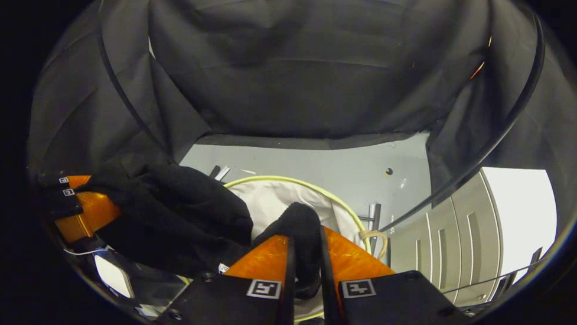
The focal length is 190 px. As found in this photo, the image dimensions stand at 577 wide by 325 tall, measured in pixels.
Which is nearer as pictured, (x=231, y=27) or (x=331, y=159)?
(x=231, y=27)

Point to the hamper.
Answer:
(270, 201)

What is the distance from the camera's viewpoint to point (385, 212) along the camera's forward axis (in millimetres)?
715

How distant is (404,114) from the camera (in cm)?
81.2

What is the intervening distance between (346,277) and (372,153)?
0.935 meters

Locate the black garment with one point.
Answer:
(181, 216)

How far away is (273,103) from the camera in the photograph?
0.828 metres

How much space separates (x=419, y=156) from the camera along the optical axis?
875 mm

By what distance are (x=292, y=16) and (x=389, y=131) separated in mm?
831

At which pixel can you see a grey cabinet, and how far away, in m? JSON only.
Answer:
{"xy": [447, 240], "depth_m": 0.261}

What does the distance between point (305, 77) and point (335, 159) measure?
46.6cm

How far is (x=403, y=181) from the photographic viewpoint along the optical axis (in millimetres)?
800

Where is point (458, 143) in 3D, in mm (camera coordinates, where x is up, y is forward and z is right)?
(96, 691, 892)

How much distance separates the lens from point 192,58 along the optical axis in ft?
2.098

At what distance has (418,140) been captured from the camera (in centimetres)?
93.4

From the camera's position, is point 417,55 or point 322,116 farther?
point 322,116

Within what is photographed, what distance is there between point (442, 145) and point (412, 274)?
111.0 cm

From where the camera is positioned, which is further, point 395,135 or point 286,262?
point 395,135

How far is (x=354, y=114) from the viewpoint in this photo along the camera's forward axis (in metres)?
0.860

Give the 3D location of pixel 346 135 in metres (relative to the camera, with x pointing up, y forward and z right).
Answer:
(0.169, 0.987, 0.319)
